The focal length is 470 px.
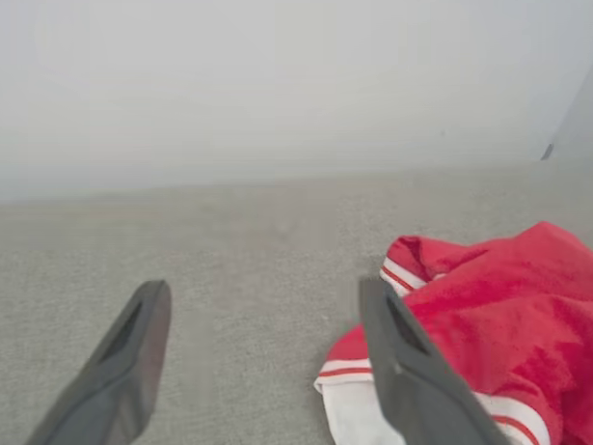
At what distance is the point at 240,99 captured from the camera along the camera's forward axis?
53.8cm

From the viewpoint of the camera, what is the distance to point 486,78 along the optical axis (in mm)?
656

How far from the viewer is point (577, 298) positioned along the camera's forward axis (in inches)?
10.76

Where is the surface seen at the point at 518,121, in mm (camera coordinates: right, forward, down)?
(335, 732, -154)

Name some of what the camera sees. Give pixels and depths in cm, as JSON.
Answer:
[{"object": "garment", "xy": [583, 381], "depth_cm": 23.6}]

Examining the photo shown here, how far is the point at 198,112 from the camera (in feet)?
1.73

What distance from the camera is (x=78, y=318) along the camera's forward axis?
0.32m

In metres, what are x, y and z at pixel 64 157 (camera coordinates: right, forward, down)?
(-0.253, 0.504, -0.071)

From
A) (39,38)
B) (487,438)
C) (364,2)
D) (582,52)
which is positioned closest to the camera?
(487,438)

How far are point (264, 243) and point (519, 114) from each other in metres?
0.53

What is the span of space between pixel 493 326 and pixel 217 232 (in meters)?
0.22

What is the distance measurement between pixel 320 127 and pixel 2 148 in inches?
14.24

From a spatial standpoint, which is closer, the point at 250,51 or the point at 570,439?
the point at 570,439

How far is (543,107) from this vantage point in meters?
0.73

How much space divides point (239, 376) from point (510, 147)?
0.64 metres

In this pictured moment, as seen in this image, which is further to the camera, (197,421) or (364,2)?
(364,2)

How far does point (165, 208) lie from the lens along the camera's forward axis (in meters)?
0.42

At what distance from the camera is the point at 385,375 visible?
85 millimetres
